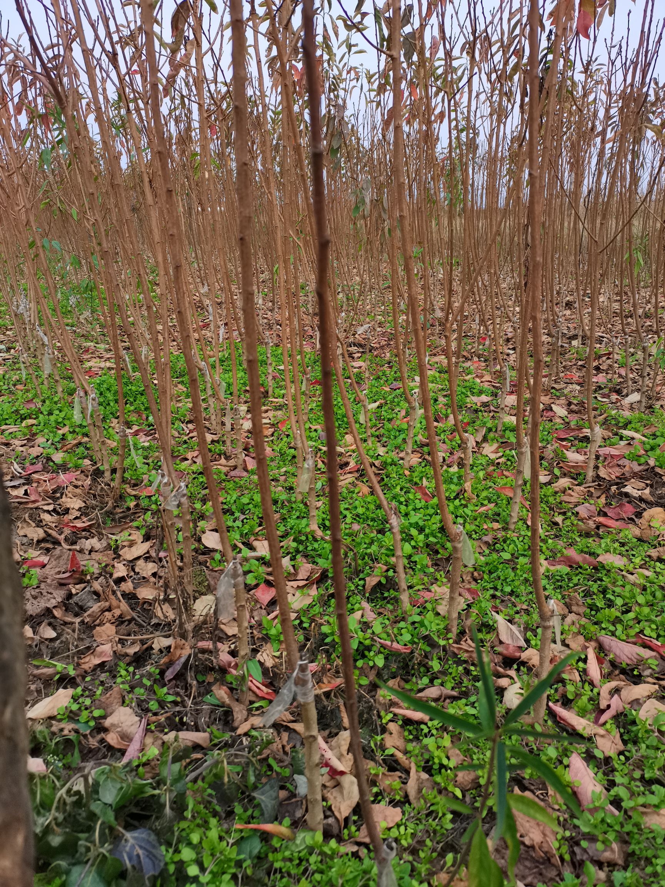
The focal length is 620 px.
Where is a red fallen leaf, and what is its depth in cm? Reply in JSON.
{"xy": [269, 829], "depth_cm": 62.4}
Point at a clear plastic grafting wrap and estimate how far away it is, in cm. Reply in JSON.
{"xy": [291, 692], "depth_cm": 54.9}
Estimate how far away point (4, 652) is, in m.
0.277
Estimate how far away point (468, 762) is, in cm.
72.3
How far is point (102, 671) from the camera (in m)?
0.827
